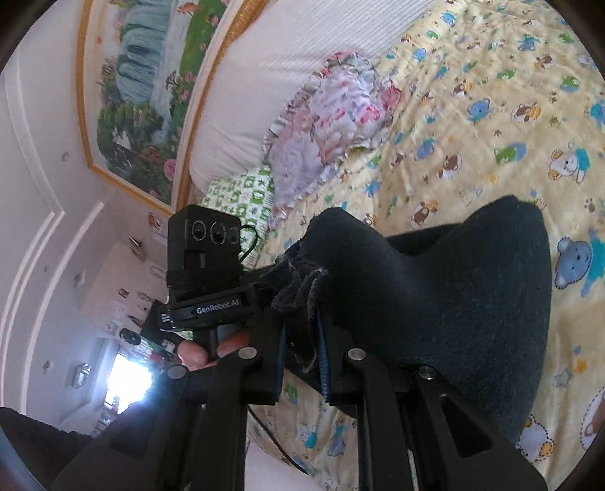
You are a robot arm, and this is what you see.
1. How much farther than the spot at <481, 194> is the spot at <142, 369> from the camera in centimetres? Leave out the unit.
239.2
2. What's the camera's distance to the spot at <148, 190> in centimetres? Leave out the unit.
142.8
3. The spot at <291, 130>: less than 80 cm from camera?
Yep.
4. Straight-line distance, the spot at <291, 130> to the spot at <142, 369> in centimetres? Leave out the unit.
366.6
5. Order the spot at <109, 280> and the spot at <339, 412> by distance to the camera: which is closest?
spot at <339, 412>
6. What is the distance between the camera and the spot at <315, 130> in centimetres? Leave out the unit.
44.4
